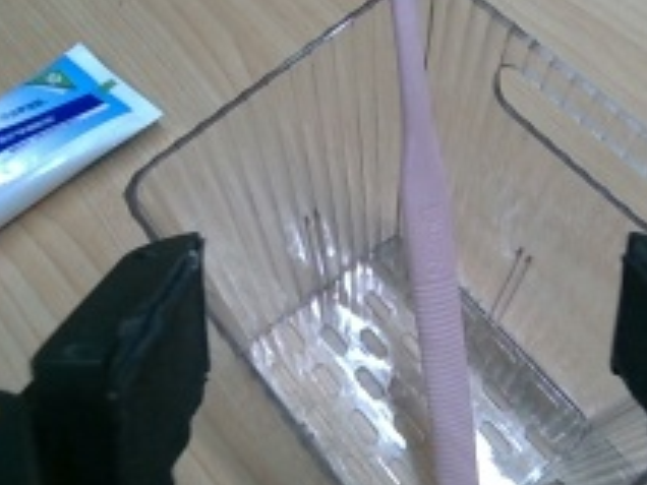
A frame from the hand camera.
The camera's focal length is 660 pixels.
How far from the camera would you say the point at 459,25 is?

Around 6.1 inches

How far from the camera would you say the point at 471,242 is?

Around 8.3 inches

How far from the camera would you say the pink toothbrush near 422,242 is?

Around 6.4 inches

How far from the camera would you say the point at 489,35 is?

Around 5.9 inches

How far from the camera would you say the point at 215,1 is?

Around 12.6 inches

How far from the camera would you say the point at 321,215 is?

Around 8.1 inches

